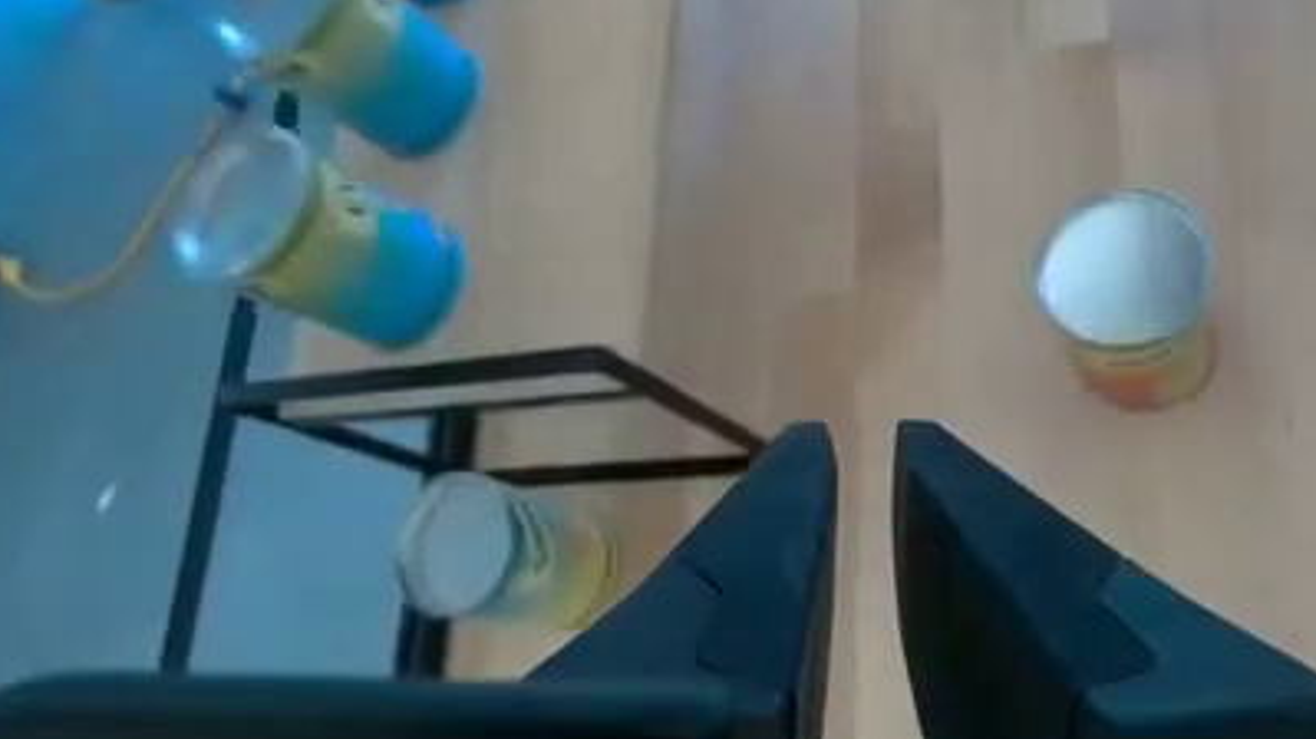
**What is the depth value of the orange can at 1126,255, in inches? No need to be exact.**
About 16 inches.

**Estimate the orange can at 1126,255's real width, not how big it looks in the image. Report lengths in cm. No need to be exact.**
About 6 centimeters.

